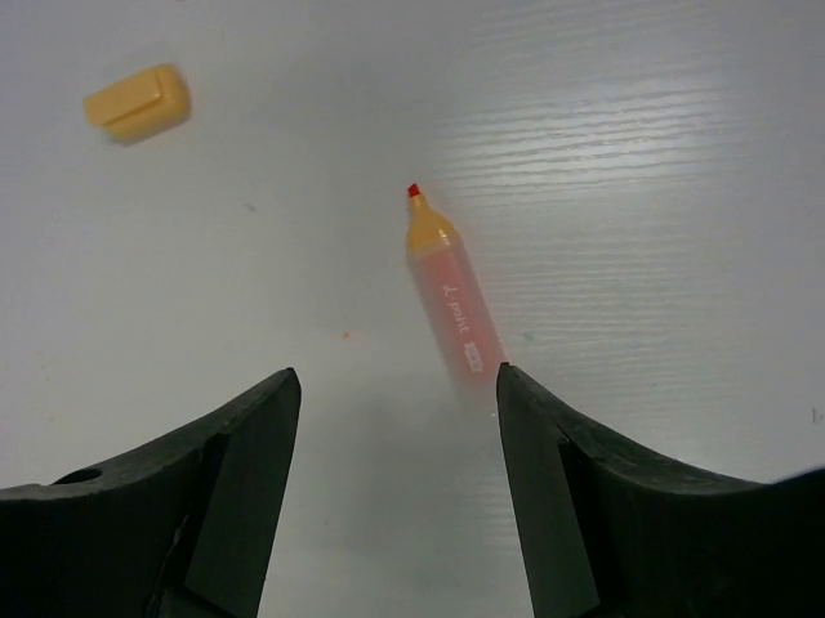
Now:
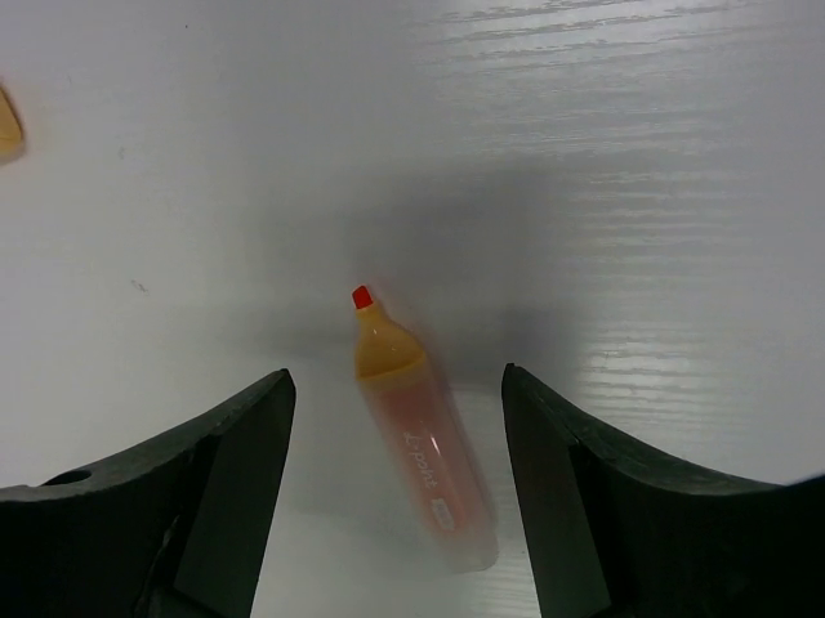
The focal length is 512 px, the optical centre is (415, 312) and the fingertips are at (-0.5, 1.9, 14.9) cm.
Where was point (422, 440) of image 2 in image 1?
[457, 293]
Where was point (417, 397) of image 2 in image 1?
[452, 263]
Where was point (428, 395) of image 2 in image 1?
[461, 263]
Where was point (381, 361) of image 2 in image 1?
[425, 235]
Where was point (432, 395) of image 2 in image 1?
[464, 263]
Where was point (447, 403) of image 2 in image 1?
[475, 273]
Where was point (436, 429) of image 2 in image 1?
[468, 288]
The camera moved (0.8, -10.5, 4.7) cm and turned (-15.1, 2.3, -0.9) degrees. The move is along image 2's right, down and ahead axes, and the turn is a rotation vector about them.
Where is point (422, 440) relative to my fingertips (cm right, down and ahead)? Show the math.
In image 1: (457, 293)
Lens distortion: small
With the camera's turn undone = (457, 293) rotated by (15.1, -2.3, 0.9) degrees = (439, 154)
Parallax in y = 154 − 440 = -286 px
Pixels from centre = 154 − 312 = -158 px
Depth = (focal length × move down − pixels from centre × move ahead) ÷ parallax = (512 × (-10.5) − (-158) × 4.7) ÷ (-286) = (-5376 − (-742.6)) ÷ (-286) = -4633.4 ÷ (-286) = 16.2 cm
Right of the camera = (x − centre x) × depth ÷ focal length = (422 − 415) × 16.2 ÷ 512 = 0.2 cm
Down from the camera = (y − centre y) × depth ÷ focal length = (440 − 312) × 16.2 ÷ 512 = 4.0 cm
From the fingertips = (right, down, depth) − fingertips = (0.2, 4.0, 16.2) − (-0.5, 1.9, 14.9) = (0.7, 2.1, 1.3) cm
Would closing now pinch that exact spot? no
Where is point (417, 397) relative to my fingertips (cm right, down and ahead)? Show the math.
In image 1: (452, 263)
Lens distortion: small
With the camera's turn undone = (452, 263) rotated by (15.1, -2.3, 0.9) degrees = (435, 121)
Parallax in y = 121 − 397 = -276 px
Pixels from centre = 121 − 312 = -191 px
Depth = (focal length × move down − pixels from centre × move ahead) ÷ parallax = (512 × (-10.5) − (-191) × 4.7) ÷ (-276) = (-5376 − (-897.7)) ÷ (-276) = -4478.3 ÷ (-276) = 16.2 cm
Right of the camera = (x − centre x) × depth ÷ focal length = (417 − 415) × 16.2 ÷ 512 = 0.1 cm
Down from the camera = (y − centre y) × depth ÷ focal length = (397 − 312) × 16.2 ÷ 512 = 2.7 cm
From the fingertips = (right, down, depth) − fingertips = (0.1, 2.7, 16.2) − (-0.5, 1.9, 14.9) = (0.6, 0.8, 1.3) cm
Would closing now pinch that exact spot? maybe
